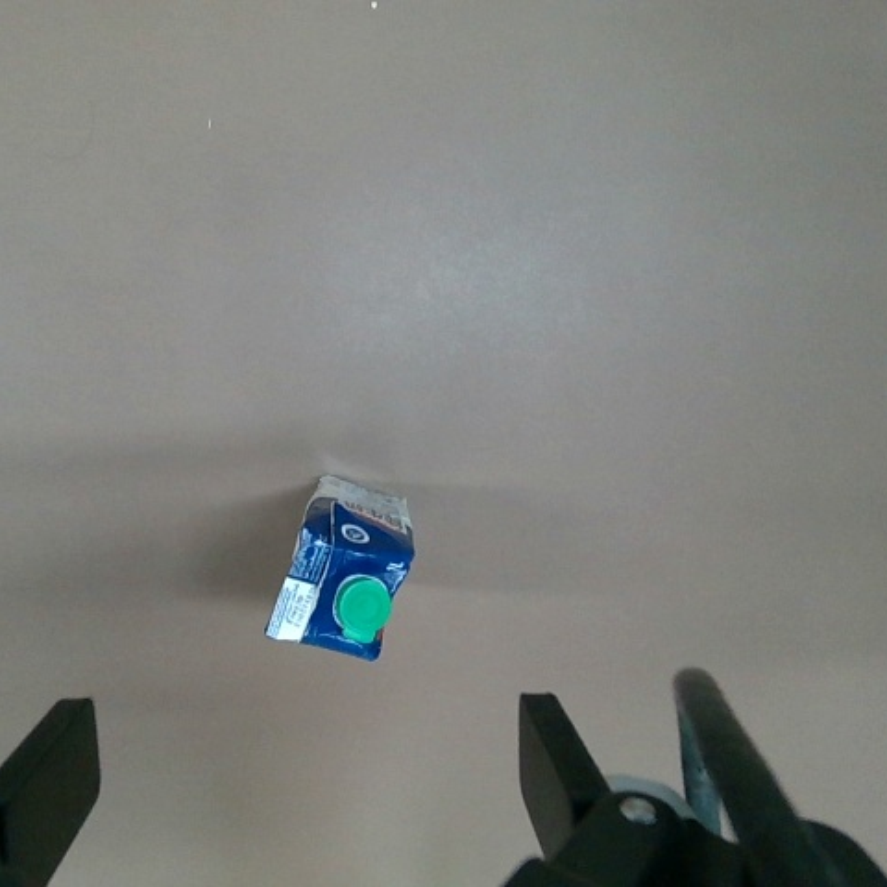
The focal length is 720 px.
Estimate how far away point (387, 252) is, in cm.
57.9
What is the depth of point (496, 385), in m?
0.59
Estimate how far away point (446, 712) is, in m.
0.63
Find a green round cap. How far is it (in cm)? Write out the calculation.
Location: (361, 601)
Opposite edges: (363, 577), (363, 642)
Apparent size = 642 - 577 = 65 px
Real size ~ 3.6 cm
Depth = focal length * real size / apparent size = 720 * 3.6 / 65 = 39.9 cm
